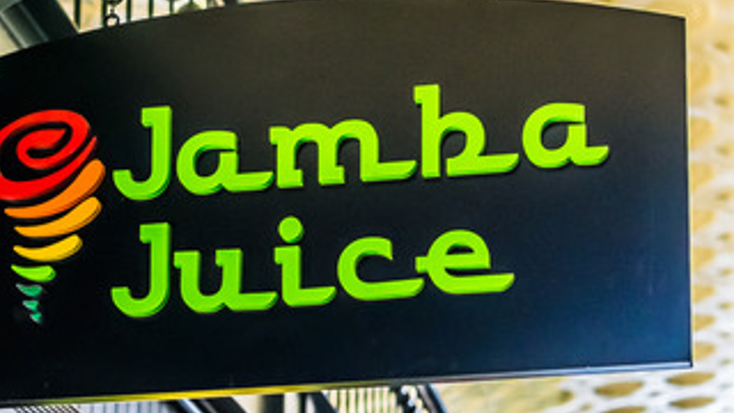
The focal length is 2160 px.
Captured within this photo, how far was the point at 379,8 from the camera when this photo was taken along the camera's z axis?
4253mm

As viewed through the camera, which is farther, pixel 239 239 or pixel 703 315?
pixel 703 315

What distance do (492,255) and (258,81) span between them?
619mm

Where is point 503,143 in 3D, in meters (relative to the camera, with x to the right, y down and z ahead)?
(0.26, -0.12, 4.08)

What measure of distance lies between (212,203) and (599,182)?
74 centimetres

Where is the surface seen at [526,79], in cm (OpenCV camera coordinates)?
(30, -24, 412)

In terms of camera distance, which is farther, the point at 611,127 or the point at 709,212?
the point at 709,212

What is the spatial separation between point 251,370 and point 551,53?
32.8 inches

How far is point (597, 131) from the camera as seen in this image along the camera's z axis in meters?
4.07

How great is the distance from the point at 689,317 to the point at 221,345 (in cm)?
87

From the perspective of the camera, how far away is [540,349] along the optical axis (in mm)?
3859

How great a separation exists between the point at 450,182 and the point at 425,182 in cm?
5

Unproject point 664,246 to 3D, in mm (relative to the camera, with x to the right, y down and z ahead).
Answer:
(541, 73, 3950)

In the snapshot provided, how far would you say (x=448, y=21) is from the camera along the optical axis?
4224 millimetres

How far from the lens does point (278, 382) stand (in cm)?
398

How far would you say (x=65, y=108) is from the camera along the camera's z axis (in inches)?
169

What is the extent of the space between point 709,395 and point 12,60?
29773mm

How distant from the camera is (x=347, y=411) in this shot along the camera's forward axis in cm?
1223

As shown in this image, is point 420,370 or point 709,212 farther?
point 709,212

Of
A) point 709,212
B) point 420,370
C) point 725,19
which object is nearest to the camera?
point 420,370

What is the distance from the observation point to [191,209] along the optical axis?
4163 millimetres

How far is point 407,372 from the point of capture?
3.90 metres

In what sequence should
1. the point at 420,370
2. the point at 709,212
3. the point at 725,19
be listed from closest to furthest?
1. the point at 420,370
2. the point at 725,19
3. the point at 709,212
